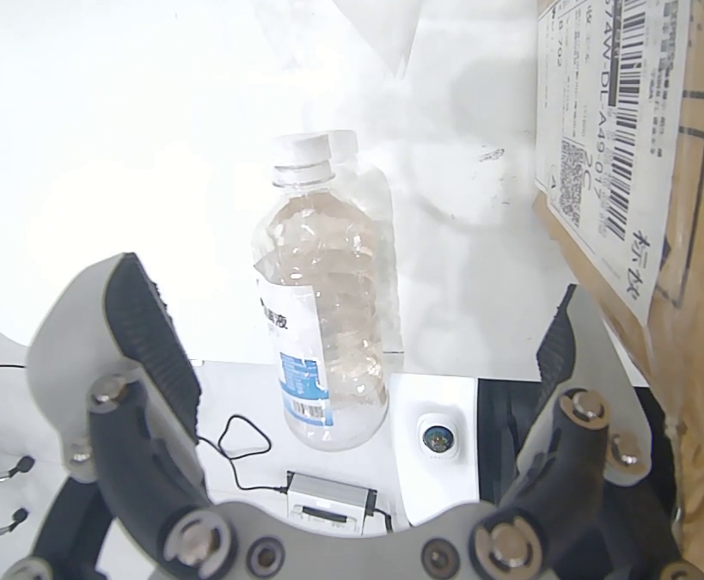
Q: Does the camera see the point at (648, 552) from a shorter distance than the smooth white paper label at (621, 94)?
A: yes
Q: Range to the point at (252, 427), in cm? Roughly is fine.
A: 123
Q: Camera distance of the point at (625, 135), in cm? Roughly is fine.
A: 9
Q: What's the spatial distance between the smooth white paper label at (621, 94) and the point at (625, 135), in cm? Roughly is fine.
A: 1
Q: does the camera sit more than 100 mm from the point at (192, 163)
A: yes
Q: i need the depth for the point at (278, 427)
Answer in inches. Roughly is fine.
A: 48
